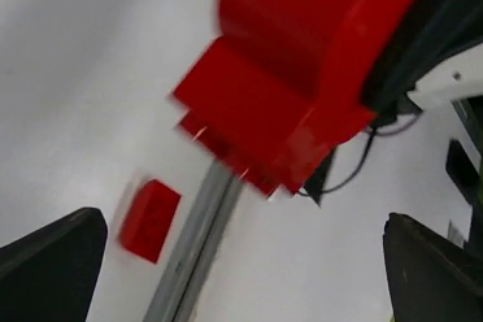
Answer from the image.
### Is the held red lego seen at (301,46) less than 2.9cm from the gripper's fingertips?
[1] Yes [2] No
2

